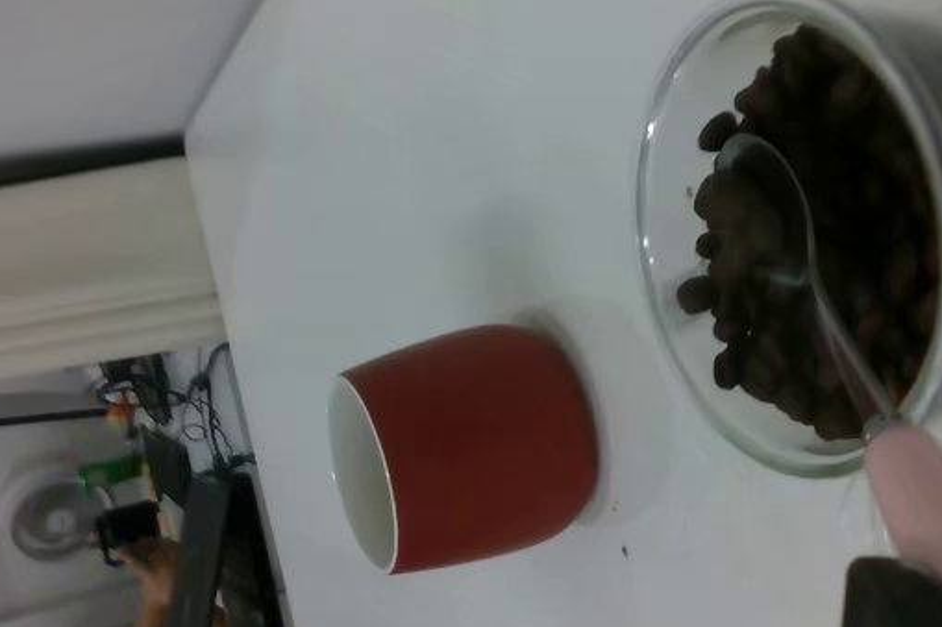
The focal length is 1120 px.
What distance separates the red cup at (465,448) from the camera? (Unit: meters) 0.410 meters
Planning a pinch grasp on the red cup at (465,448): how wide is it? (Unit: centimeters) 10.8 centimeters
